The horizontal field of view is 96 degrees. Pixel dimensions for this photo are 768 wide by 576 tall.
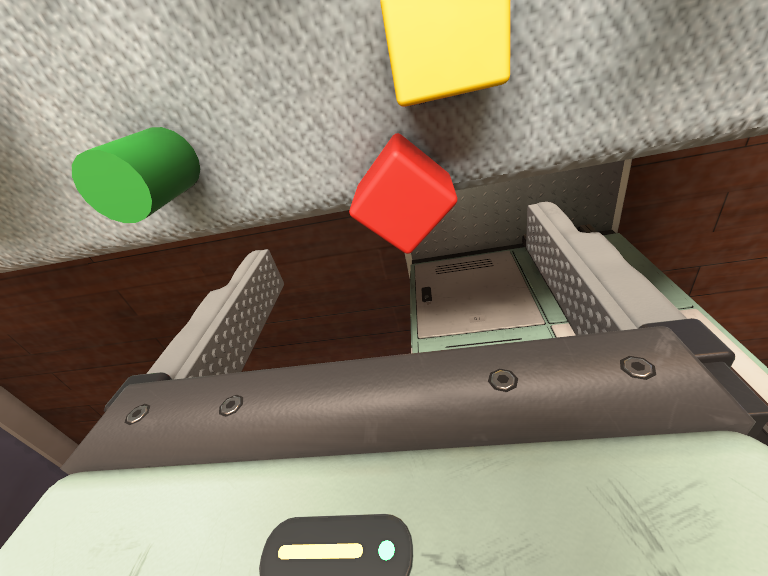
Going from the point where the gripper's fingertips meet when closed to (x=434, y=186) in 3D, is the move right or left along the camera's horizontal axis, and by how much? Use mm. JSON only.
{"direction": "right", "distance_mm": 25}

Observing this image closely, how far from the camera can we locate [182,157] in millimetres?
232

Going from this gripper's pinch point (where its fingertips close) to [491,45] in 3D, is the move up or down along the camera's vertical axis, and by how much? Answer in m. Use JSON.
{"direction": "up", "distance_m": 0.101}

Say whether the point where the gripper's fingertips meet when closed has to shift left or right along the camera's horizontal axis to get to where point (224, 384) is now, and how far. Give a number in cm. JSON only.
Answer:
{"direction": "left", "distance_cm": 3.8}

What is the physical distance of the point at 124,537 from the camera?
1.93 inches

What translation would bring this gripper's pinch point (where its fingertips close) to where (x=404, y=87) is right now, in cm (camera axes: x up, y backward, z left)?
(8.8, -2.9, -0.6)

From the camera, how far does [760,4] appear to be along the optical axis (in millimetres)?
185

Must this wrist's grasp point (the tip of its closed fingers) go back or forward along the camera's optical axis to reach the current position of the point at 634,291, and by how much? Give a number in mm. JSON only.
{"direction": "back", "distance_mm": 66}

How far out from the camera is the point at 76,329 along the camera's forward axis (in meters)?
1.48

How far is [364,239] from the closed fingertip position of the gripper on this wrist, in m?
1.02

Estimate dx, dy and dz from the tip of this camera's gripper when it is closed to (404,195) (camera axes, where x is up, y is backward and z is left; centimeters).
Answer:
(3.7, -5.3, -0.8)

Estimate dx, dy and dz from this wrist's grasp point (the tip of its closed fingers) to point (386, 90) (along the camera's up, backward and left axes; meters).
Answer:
(0.107, -0.066, 0.003)

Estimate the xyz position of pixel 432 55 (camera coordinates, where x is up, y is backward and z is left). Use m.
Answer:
(0.116, -0.172, -0.024)

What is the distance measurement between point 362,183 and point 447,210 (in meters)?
0.06

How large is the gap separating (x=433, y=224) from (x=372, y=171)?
52 millimetres

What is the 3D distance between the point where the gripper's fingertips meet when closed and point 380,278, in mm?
1098

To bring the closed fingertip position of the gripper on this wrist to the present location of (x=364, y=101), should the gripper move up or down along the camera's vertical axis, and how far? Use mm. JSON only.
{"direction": "up", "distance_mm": 102}

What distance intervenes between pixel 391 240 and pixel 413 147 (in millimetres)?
63

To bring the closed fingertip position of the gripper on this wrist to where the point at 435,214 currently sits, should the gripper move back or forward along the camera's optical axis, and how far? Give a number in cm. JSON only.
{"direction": "forward", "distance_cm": 6.0}

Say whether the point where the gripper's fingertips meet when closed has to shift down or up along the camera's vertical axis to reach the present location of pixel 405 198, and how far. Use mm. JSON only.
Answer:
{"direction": "up", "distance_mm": 36}
